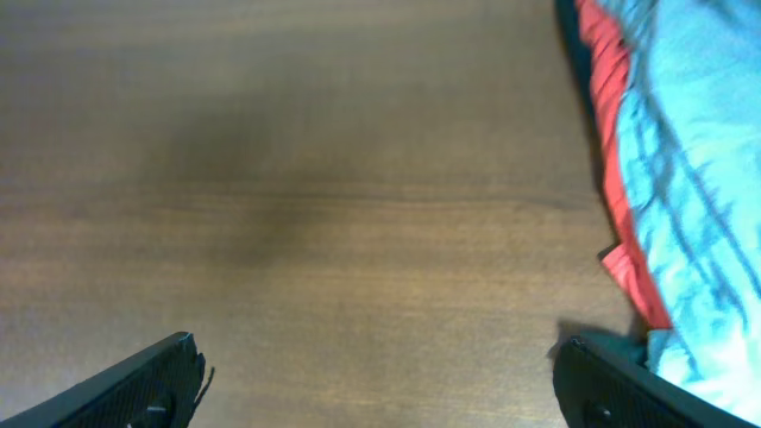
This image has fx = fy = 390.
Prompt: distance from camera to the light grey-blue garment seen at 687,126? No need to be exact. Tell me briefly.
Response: Approximately 33cm.

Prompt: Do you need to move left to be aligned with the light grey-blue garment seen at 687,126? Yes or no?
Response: no

